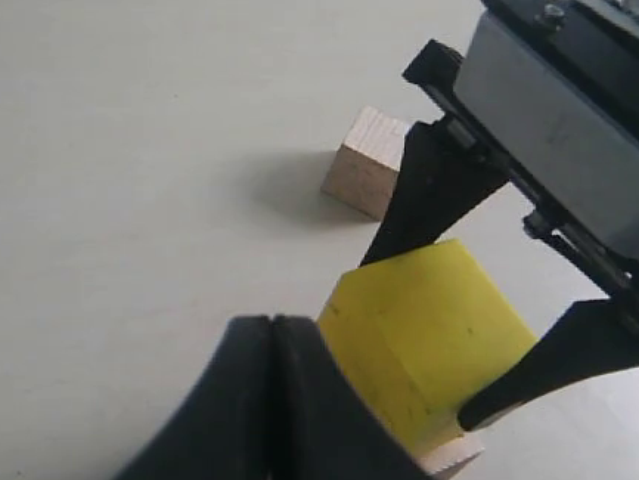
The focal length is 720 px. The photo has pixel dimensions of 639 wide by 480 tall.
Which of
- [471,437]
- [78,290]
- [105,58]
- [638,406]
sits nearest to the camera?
[471,437]

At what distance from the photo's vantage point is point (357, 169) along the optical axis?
0.487 m

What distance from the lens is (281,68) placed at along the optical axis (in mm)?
591

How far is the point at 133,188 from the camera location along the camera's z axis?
46.9 cm

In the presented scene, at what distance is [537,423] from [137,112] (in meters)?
0.332

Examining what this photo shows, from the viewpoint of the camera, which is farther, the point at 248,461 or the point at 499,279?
the point at 499,279

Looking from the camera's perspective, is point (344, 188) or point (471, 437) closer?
point (471, 437)

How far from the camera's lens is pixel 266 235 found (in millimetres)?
477

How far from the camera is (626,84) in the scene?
7.41 inches

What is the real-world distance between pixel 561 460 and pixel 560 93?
0.307m

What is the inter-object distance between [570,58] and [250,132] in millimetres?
360

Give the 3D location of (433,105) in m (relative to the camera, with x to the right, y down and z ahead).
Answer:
(0.097, -0.114, 0.619)

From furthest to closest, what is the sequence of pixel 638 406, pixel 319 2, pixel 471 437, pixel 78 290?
pixel 319 2
pixel 638 406
pixel 78 290
pixel 471 437

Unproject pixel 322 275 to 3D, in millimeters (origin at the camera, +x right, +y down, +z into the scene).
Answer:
(2, 23, 472)

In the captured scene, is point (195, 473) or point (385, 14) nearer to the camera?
point (195, 473)

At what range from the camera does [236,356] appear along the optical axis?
100mm

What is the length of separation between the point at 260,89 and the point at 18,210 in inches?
8.57

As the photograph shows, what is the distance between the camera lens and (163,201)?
0.469 meters

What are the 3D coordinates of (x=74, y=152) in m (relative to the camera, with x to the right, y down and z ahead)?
(-0.163, -0.058, 0.472)

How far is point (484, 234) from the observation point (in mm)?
541

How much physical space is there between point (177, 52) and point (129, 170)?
13.8 centimetres

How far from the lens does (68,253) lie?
0.424 m

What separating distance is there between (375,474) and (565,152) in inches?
5.67
